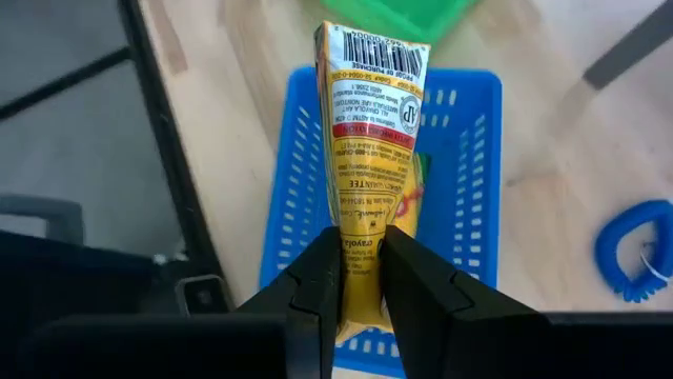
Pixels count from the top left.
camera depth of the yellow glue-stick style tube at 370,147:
9.1 cm
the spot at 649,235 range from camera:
19.9 cm
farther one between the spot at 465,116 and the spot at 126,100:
The spot at 126,100
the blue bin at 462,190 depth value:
19.8 cm
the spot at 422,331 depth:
7.5 cm
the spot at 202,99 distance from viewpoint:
26.6 cm
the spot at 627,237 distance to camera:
20.1 cm
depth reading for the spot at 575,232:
20.7 cm
